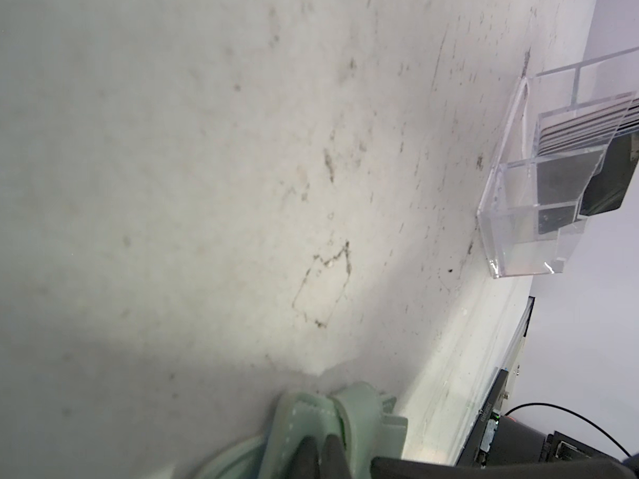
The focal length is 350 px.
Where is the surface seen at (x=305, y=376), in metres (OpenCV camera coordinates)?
(-0.004, 0.034, 0.093)

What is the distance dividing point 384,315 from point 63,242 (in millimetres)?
106

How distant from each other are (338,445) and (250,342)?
0.036m

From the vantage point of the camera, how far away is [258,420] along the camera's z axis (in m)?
0.080

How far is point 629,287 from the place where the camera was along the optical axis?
603 mm

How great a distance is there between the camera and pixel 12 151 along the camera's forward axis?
0.039m

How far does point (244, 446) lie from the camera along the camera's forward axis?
7.7 centimetres

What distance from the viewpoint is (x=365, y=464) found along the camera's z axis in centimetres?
11.5

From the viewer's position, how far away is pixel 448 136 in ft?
0.477

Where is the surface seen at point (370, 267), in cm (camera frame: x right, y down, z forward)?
(1.6, 0.8, 11.1)

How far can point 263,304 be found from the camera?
7.3 centimetres

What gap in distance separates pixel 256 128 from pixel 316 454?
7.1 centimetres

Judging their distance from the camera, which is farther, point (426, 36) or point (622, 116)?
point (622, 116)

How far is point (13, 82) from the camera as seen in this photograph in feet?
0.124

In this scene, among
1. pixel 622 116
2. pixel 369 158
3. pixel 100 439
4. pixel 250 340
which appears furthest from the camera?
pixel 622 116

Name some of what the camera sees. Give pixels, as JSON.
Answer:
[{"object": "clear acrylic box", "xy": [513, 205]}, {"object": "dark credit cards", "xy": [608, 179]}]

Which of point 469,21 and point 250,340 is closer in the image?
point 250,340

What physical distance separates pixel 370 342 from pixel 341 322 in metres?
0.027
